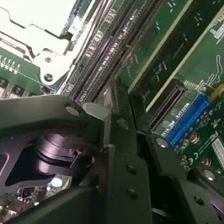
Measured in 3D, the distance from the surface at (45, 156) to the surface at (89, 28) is 0.091 meters.
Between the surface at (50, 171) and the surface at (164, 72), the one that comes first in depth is the surface at (50, 171).
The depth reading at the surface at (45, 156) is 0.113 meters.
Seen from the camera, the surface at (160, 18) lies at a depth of 0.172 meters.
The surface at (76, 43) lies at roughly 0.184 meters from the camera.
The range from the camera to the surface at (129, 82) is 0.175 meters.
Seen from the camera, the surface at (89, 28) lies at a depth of 0.180 meters.
